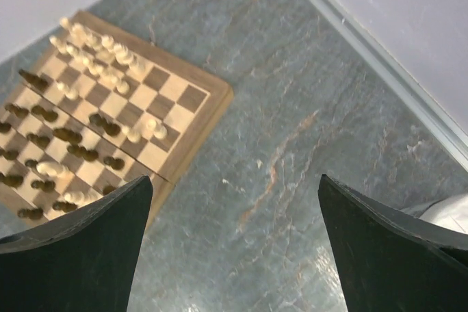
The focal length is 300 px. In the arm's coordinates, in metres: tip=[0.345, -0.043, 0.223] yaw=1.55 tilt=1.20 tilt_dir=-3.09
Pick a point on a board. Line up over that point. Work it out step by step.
Board: at (178, 96)
Going straight down, the gripper lands at: (268, 216)
Offset right in the image ≈ -0.108 m
Offset up in the image ≈ 0.153 m
Image right, in the arm's axes = (cos(yaw), sin(yaw)) = (cos(1.55), sin(1.55)) = (0.021, 1.000)
Image up, in the arm's axes = (-sin(yaw), cos(yaw)) = (-1.000, 0.021)
Move = offset right × image right + offset up × image up = -0.108 × (0.021, 1.000) + 0.153 × (-1.000, 0.021) = (-0.155, -0.105) m
Target = tip + move = (0.345, -0.043) + (-0.155, -0.105) = (0.190, -0.148) m
Distance to move = √((-0.155)² + (-0.105)²) = 0.187 m
Lined up before the move (within 0.02 m)? 0.187 ≥ 0.02, so no
